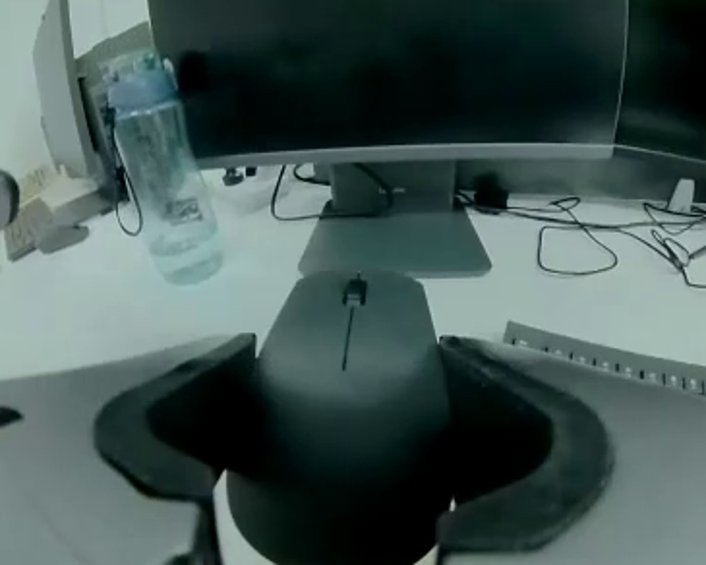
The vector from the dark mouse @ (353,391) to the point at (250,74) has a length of 0.308 m.
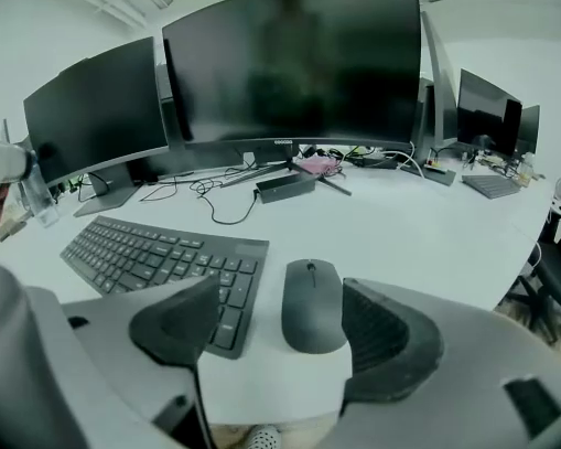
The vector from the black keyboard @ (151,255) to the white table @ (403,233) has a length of 0.387 m.
